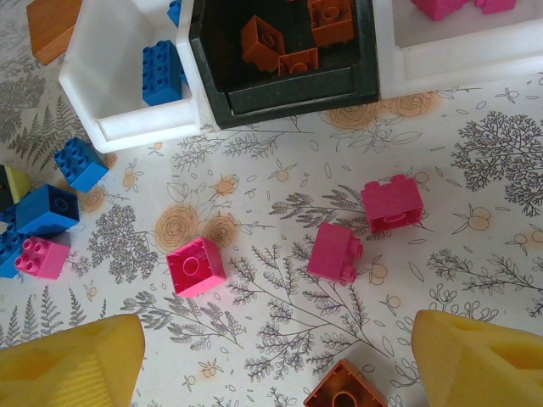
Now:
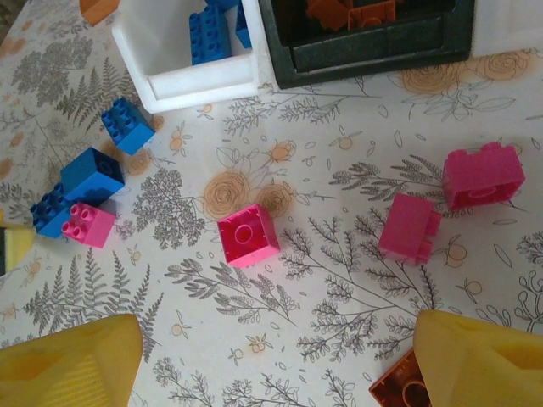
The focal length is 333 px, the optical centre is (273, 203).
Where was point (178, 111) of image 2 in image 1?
[130, 149]
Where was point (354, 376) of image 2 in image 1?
[295, 392]
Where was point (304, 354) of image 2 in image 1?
[251, 375]
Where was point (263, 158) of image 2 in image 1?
[210, 192]
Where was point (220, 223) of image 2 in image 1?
[169, 257]
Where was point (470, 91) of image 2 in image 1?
[386, 126]
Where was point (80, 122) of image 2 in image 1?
[34, 161]
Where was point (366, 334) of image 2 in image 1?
[305, 351]
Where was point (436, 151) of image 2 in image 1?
[360, 180]
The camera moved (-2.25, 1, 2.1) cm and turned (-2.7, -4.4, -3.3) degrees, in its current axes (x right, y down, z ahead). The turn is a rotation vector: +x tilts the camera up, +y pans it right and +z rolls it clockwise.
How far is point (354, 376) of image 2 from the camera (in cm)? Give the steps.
Match in image 1: (295, 392)
Lens distortion: small
Without the rotation = (295, 392) rotated by (2.7, 4.4, 3.3) degrees = (310, 375)
Shift in x = 310 - 354 = -44 px
Pixels from centre = 310 - 273 = 37 px
Depth = (focal length · move right - pixels from centre · move ahead) / shift = (333 · (-2.25) - 37 · 2.1) / (-44) = (-749.25 - 77.7) / (-44) = -826.95 / (-44) = 18.8 cm
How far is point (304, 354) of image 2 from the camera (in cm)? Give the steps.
Match in image 1: (251, 375)
Lens distortion: small
Without the rotation = (251, 375) rotated by (2.7, 4.4, 3.3) degrees = (268, 354)
Shift in x = 268 - 304 = -36 px
Pixels from centre = 268 - 273 = -5 px
Depth = (focal length · move right - pixels from centre · move ahead) / shift = (333 · (-2.25) - (-5) · 2.1) / (-36) = (-749.25 - (-10.5)) / (-36) = -738.75 / (-36) = 20.5 cm
